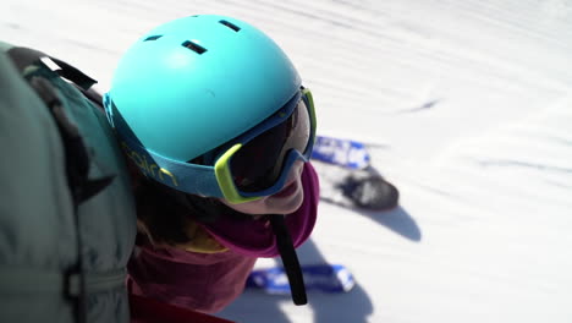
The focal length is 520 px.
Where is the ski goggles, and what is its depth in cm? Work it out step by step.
Location: (236, 157)
Edges: (141, 167), (312, 144)
Apparent size = √((312 - 141)² + (167 - 144)²) = 173 px
True size ≈ 22.4 cm
Distance = focal length × true size / apparent size = 520 × 22.4 / 173 = 67.3 cm
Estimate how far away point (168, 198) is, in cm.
71.9
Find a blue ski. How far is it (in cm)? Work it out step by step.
Location: (341, 152)
Edges: (314, 146), (369, 158)
Apparent size = √((369 - 314)² + (158 - 146)²) = 56 px
True size ≈ 13.5 cm
Distance = focal length × true size / apparent size = 520 × 13.5 / 56 = 125.4 cm
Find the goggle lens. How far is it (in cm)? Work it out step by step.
Location: (270, 152)
Edges: (236, 186), (308, 114)
Apparent size = √((308 - 236)² + (186 - 114)²) = 102 px
True size ≈ 13.6 cm
Distance = focal length × true size / apparent size = 520 × 13.6 / 102 = 69.3 cm
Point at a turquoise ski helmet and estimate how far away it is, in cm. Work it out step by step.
Location: (199, 86)
Edges: (106, 110), (290, 61)
Apparent size = √((290 - 106)² + (110 - 61)²) = 190 px
True size ≈ 23.4 cm
Distance = focal length × true size / apparent size = 520 × 23.4 / 190 = 64.0 cm
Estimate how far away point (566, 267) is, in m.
1.14
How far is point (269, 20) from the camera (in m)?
1.53
